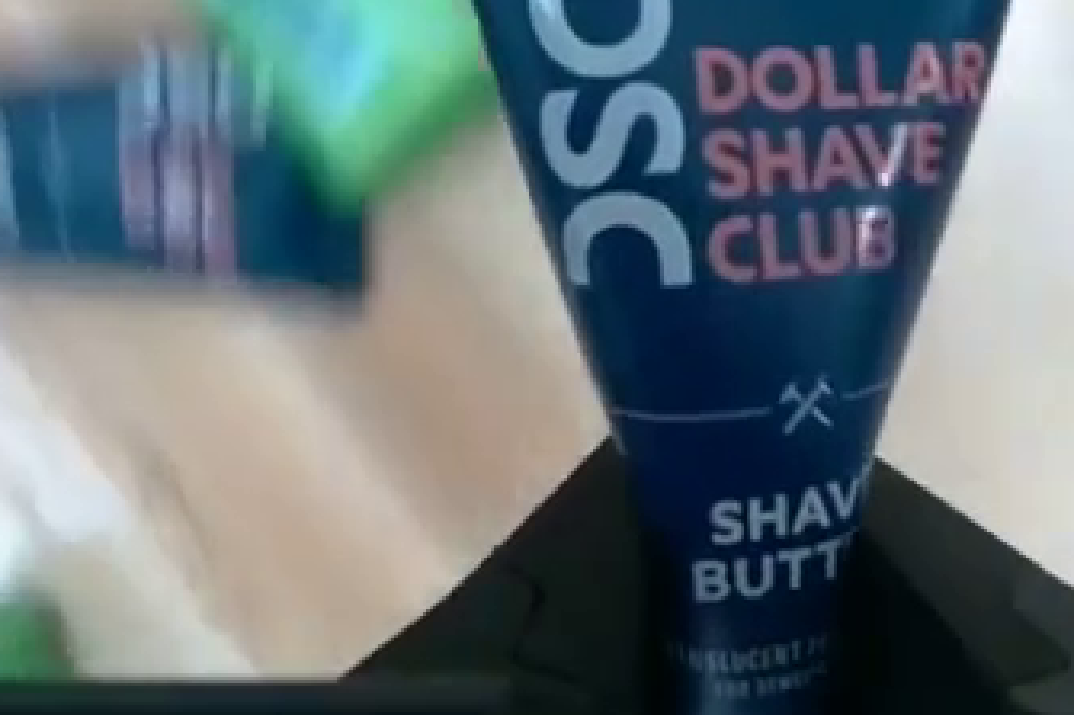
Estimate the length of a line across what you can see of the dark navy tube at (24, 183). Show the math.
Real size ≈ 2.9 cm
Endpoints: (18, 265), (32, 76)
Size in pixels = sqrt((32 - 18)^2 + (265 - 76)^2) = 190 px
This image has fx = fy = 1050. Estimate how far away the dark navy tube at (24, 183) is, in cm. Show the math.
Depth = focal length * real size / size in pixels = 1050 * 2.9 / 190 = 16.0 cm
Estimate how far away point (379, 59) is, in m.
0.14
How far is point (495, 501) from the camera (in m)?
0.18
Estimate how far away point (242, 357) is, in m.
0.18
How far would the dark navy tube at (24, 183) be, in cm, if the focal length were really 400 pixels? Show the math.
Depth = focal length * real size / size in pixels = 400 * 2.9 / 190 = 6.1 cm
